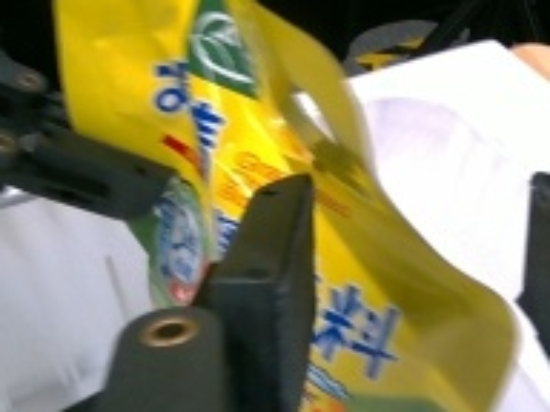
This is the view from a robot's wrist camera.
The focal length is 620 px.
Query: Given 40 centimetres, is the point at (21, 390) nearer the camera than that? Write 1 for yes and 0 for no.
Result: 1
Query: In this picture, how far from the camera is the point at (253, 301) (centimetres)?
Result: It's 7.2 centimetres away.
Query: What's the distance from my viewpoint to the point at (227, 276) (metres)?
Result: 0.073 metres from the camera.
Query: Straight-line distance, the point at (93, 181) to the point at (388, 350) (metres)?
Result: Approximately 0.108 metres.
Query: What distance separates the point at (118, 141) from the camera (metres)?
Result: Depth: 0.187 metres.
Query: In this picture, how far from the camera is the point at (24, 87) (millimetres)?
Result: 182 millimetres, roughly.
